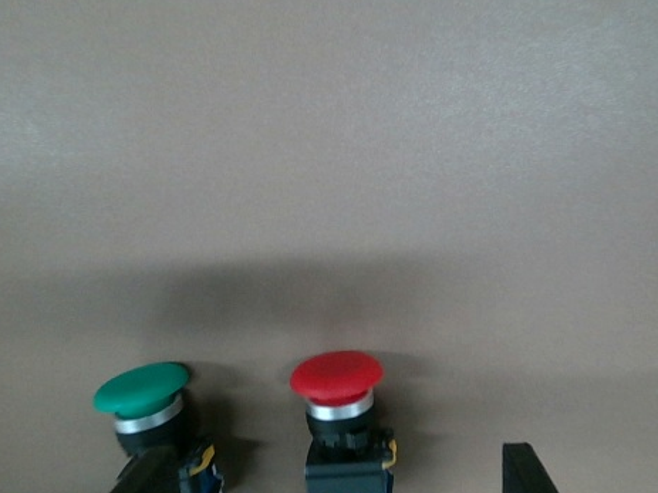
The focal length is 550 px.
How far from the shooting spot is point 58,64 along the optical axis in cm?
25.2

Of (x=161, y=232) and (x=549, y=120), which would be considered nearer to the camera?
(x=549, y=120)

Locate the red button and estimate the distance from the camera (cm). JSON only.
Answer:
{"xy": [343, 446], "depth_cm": 22.5}

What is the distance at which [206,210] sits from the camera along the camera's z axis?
25.0 centimetres

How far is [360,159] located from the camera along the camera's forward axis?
238 mm

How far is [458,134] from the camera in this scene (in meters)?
0.23

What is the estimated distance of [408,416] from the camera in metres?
0.25

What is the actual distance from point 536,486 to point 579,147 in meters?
0.15

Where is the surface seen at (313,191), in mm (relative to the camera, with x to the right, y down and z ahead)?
(-6, -24, 242)

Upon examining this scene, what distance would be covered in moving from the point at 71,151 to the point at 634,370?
26.9 cm

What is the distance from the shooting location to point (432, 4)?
0.743ft

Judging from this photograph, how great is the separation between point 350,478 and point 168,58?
0.19 metres

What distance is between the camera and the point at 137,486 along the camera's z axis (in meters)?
0.13

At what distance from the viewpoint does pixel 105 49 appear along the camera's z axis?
0.814 ft

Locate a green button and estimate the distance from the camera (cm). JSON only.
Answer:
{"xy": [147, 416], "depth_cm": 23.4}

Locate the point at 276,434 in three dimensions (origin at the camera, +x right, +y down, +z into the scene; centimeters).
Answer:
(-2.4, 8.8, 25.9)

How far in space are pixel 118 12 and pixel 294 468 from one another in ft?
0.72

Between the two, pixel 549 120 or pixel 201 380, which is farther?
pixel 201 380
